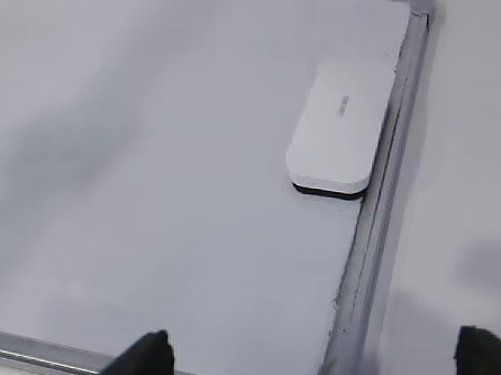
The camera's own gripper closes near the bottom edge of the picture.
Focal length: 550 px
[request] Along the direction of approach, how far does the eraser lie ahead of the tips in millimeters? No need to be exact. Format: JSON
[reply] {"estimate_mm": 302}
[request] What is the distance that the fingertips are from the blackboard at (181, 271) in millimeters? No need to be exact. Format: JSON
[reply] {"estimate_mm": 264}
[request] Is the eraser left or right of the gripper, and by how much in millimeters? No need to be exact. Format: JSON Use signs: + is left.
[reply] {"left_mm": -26}
